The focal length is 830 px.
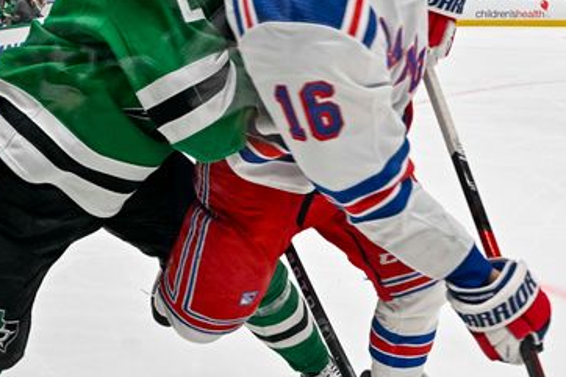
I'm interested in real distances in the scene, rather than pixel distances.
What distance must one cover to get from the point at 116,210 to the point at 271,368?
87cm

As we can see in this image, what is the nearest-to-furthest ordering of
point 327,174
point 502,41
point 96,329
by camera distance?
point 327,174 → point 96,329 → point 502,41

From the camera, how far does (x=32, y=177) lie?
1.32 m

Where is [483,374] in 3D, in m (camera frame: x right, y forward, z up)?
(0.52, 2.16, -0.47)

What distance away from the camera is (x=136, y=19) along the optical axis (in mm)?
1164

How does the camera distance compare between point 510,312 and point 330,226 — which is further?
point 330,226

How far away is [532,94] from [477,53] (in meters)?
2.74

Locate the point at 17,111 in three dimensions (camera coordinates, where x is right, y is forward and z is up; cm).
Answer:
(-41, 131, 12)

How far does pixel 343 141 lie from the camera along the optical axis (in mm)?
1123

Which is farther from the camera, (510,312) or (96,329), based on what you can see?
(96,329)

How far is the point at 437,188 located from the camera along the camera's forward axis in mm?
4038

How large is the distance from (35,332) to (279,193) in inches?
35.1

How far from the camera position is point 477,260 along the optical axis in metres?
1.25

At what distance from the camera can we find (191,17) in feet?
3.80

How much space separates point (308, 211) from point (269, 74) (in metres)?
0.50

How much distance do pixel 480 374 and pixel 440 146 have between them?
2.84m

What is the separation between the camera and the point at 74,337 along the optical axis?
214 centimetres

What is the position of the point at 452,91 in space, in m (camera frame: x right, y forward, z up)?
(1.35, 6.48, 0.77)

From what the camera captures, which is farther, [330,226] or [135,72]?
[330,226]

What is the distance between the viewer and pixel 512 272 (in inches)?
49.7

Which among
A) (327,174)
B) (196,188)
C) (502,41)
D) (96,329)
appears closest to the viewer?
(327,174)

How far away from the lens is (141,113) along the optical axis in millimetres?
1286

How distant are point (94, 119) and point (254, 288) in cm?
44
